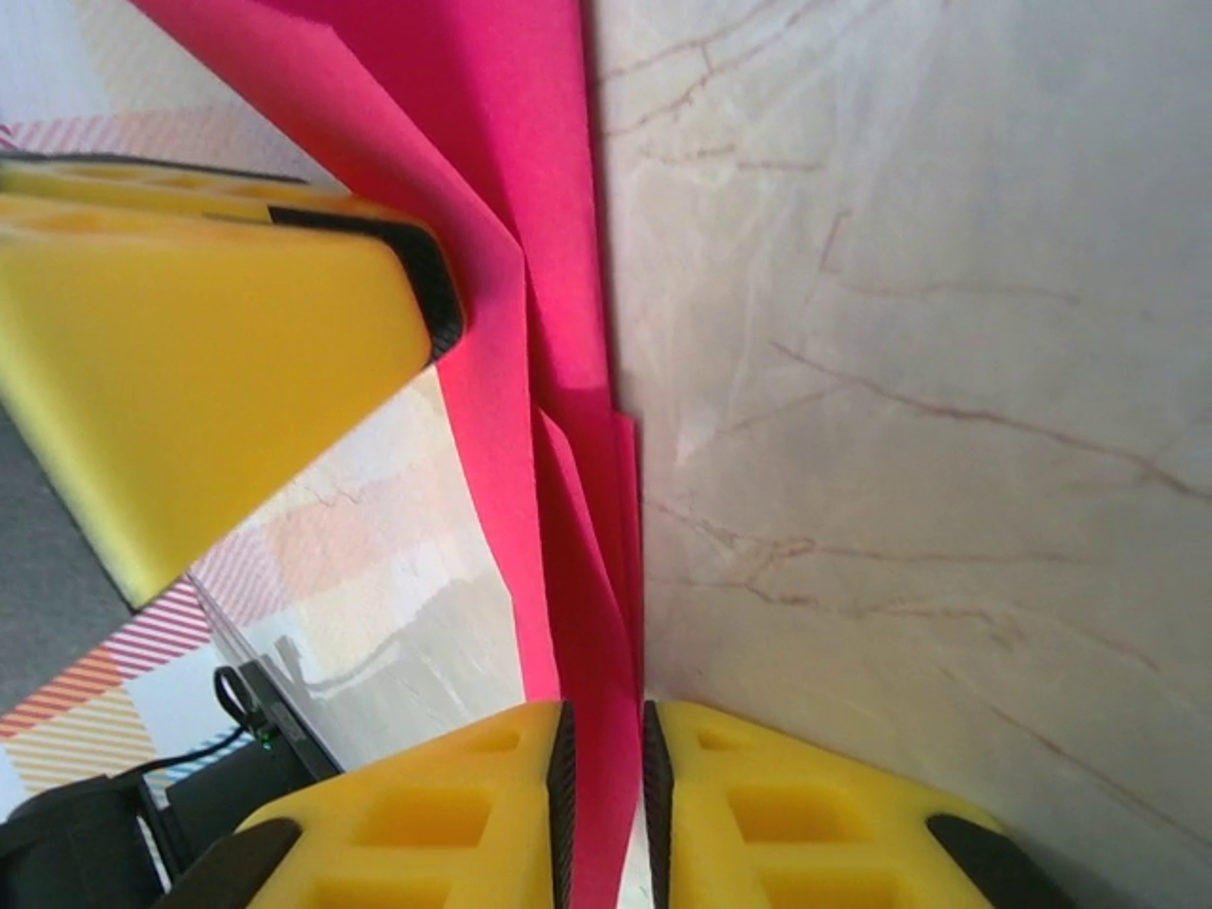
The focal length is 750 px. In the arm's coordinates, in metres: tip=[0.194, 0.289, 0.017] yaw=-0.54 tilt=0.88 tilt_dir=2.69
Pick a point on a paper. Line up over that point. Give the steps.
Paper: pixel (444, 105)
Where the gripper would land: (649, 709)
Error right in the picture: about -0.027 m
Error up in the picture: about 0.070 m
Picture right, in the arm's axes = (cos(yaw), sin(yaw)) = (cos(-0.54), sin(-0.54)) = (0.858, -0.514)
Picture up, in the arm's axes = (-sin(yaw), cos(yaw)) = (0.514, 0.858)
Move = error right * picture right + error up * picture up = -0.027 * (0.858, -0.514) + 0.070 * (0.514, 0.858) = (0.013, 0.074) m
Goal = tip + move = (0.194, 0.289) + (0.013, 0.074) = (0.207, 0.363) m
Length of the move = sqrt(0.013^2 + 0.074^2) = 0.075 m
Lined up before moving (within 0.02 m)? 0.075 >= 0.02, so no
